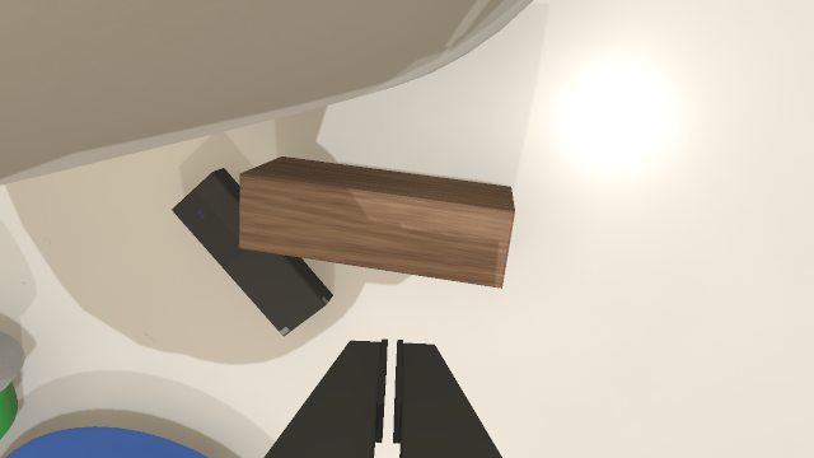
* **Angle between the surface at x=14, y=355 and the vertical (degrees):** 0 degrees
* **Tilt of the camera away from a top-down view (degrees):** 18 degrees
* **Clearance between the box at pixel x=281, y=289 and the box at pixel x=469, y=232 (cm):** 0.4 cm
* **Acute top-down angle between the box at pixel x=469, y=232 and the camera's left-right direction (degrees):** 6 degrees
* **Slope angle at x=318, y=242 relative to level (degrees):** 0 degrees
